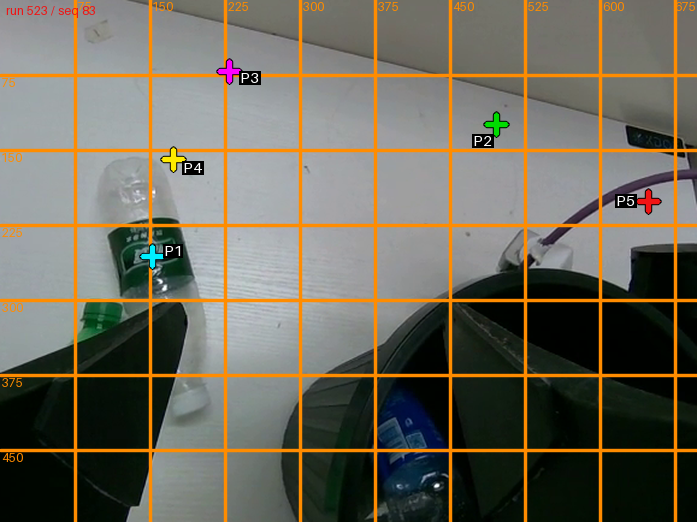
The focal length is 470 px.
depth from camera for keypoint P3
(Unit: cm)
52.6

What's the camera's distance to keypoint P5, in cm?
68.0

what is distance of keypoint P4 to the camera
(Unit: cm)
47.9

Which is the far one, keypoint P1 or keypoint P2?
keypoint P2

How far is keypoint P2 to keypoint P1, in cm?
46.7

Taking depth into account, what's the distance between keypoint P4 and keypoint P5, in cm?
63.7

